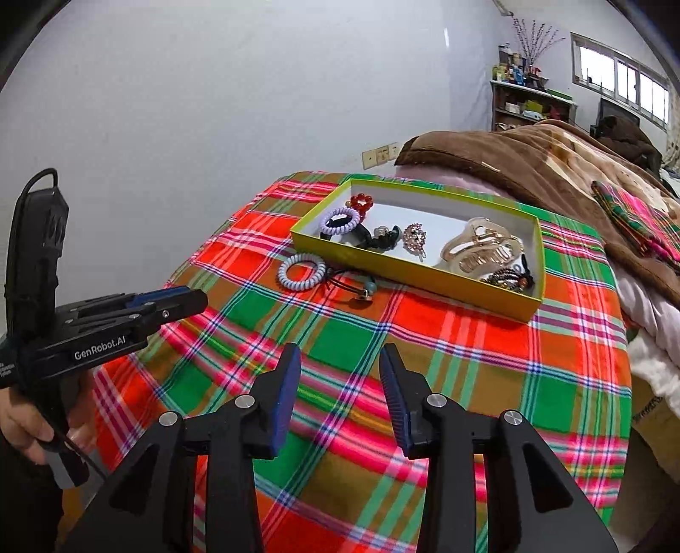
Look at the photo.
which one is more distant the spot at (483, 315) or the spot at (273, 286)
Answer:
the spot at (273, 286)
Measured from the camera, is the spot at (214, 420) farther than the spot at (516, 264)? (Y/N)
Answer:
N
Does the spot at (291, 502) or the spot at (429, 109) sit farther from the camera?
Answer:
the spot at (429, 109)
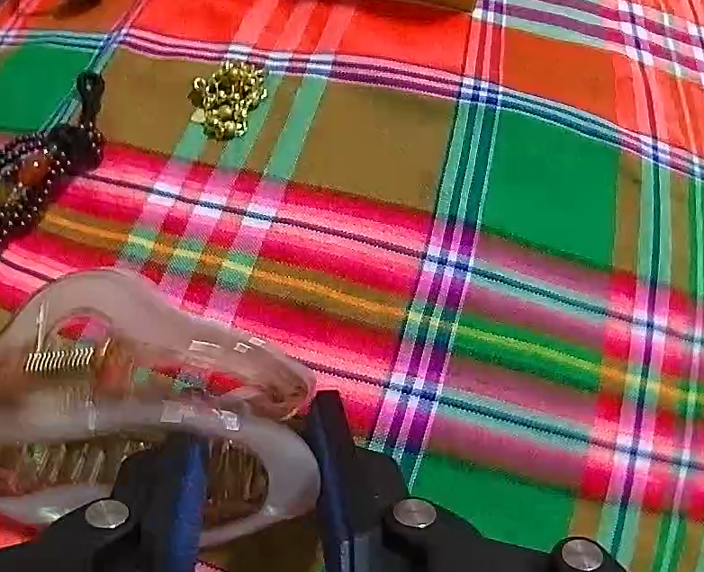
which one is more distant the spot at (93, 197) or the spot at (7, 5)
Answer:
the spot at (7, 5)
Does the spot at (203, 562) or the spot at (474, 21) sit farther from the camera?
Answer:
the spot at (474, 21)
